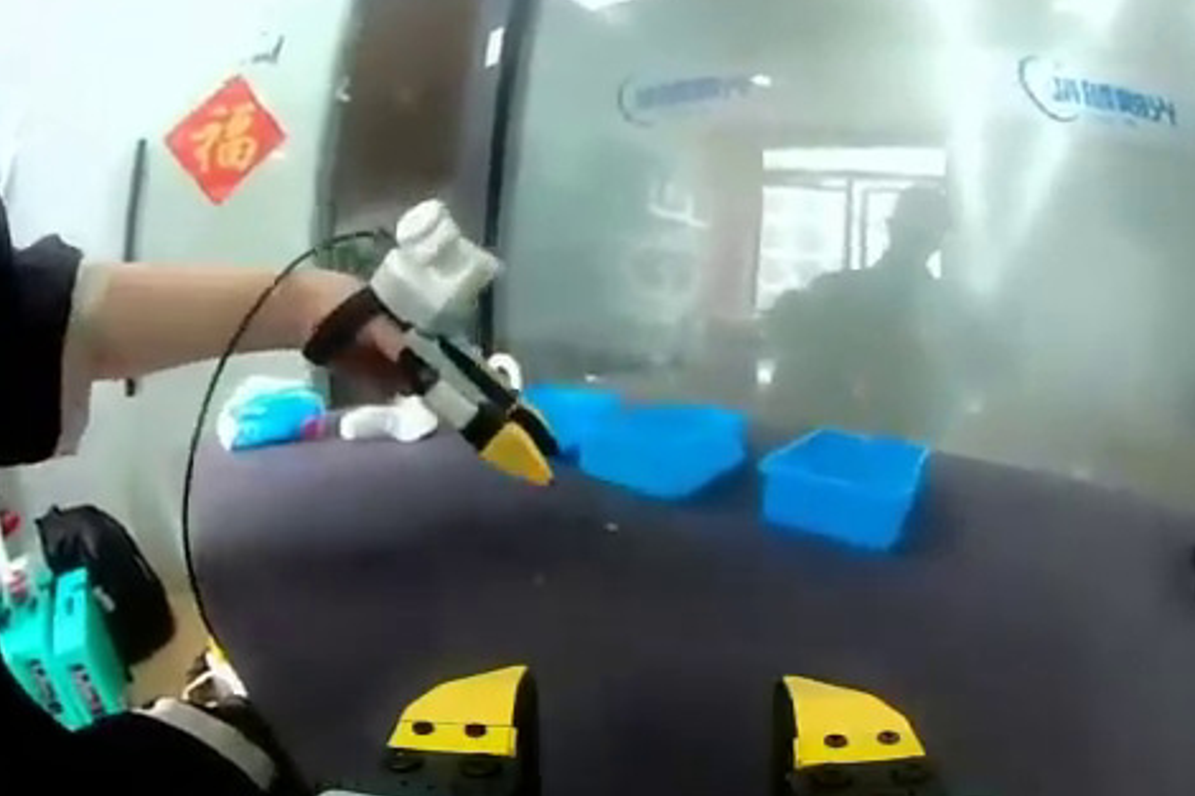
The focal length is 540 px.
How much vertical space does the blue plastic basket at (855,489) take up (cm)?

4.9

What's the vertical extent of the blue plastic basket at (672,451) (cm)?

5.0

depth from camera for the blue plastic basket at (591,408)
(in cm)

61.5

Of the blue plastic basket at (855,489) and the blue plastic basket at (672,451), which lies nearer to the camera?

blue plastic basket at (855,489)

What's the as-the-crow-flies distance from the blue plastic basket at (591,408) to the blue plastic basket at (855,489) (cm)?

33.5

